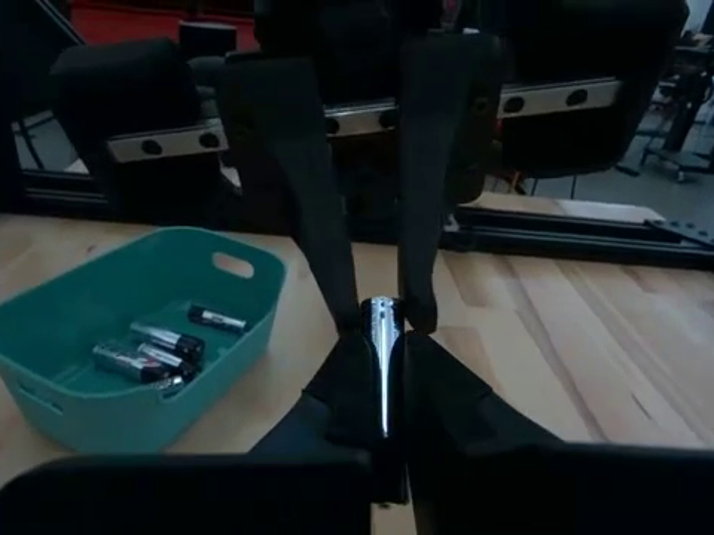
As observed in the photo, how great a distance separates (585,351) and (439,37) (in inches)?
11.88

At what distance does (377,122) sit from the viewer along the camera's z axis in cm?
15.7

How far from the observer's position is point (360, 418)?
0.066 metres

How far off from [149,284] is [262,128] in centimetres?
22.6

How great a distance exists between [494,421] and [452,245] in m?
0.427

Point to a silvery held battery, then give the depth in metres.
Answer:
(381, 357), 0.093 metres

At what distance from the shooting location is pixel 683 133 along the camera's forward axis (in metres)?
4.080

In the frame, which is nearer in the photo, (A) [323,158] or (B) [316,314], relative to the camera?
(A) [323,158]

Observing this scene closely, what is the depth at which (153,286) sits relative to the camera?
1.065 feet

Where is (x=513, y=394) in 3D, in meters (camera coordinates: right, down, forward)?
(0.100, 0.081, 0.314)

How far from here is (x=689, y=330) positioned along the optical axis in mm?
411

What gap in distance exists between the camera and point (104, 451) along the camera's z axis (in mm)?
217

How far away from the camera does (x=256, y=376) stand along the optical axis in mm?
296

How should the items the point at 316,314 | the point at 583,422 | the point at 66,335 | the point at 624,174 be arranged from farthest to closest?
1. the point at 624,174
2. the point at 316,314
3. the point at 583,422
4. the point at 66,335

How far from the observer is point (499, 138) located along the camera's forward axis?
0.585 ft

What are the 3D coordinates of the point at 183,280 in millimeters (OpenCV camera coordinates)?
(-123, 9, 336)

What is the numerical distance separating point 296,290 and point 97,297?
150 mm
